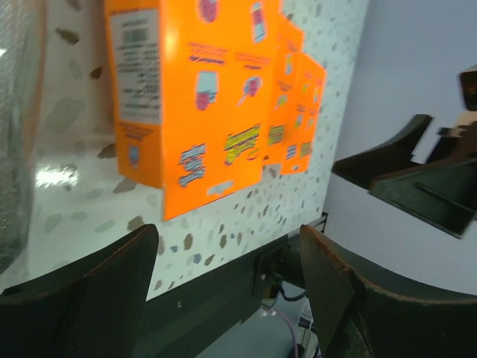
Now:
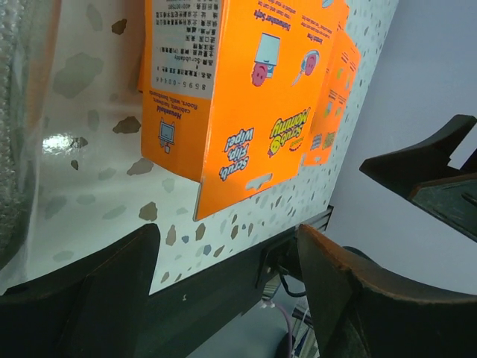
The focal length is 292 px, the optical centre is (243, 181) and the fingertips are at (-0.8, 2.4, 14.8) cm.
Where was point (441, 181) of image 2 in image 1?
[395, 174]
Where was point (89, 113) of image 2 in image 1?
[76, 144]
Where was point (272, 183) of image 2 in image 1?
[234, 188]
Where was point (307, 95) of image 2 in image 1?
[255, 112]
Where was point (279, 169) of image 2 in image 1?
[239, 176]
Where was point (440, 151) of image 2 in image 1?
[402, 148]
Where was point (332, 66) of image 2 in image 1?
[296, 83]
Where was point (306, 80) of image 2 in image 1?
[251, 100]
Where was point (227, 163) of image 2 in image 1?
[185, 173]
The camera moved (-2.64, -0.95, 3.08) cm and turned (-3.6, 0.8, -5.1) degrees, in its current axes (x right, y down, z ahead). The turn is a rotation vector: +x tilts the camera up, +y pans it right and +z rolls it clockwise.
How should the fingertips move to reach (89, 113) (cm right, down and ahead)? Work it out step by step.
In image 1: (76, 144)
Lens distortion: small
Without the rotation = (76, 144) rotated by (3.6, -0.8, 5.1) degrees = (73, 110)
Disparity in x = 73 - 89 = -16 px
Pixels from centre = 73 - 243 = -170 px
Depth = (focal length * move right - pixels from centre * move ahead) / disparity = (292 * (-2.64) - (-170) * 3.08) / (-16) = (-770.88 - (-523.6)) / (-16) = -247.28 / (-16) = 15.5 cm
Right of the camera = (x - centre x) * depth / focal length = (89 - 243) * 15.5 / 292 = -8.2 cm
Down from the camera = (y - centre y) * depth / focal length = (113 - 181) * 15.5 / 292 = -3.6 cm
Offset = (right, down, depth) - fingertips = (-8.2, -3.6, 15.5) - (-0.8, 2.4, 14.8) = (-7.4, -6.0, 0.7) cm
Between the fingers? no
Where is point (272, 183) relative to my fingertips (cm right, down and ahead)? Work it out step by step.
In image 1: (234, 188)
Lens distortion: small
Without the rotation = (234, 188) rotated by (3.6, -0.8, 5.1) degrees = (230, 169)
Disparity in x = 230 - 272 = -42 px
Pixels from centre = 230 - 243 = -13 px
Depth = (focal length * move right - pixels from centre * move ahead) / disparity = (292 * (-2.64) - (-13) * 3.08) / (-42) = (-770.88 - (-40.04)) / (-42) = -730.84 / (-42) = 17.4 cm
Right of the camera = (x - centre x) * depth / focal length = (272 - 243) * 17.4 / 292 = 1.7 cm
Down from the camera = (y - centre y) * depth / focal length = (183 - 181) * 17.4 / 292 = 0.1 cm
Offset = (right, down, depth) - fingertips = (1.7, 0.1, 17.4) - (-0.8, 2.4, 14.8) = (2.5, -2.3, 2.6) cm
Between the fingers? no
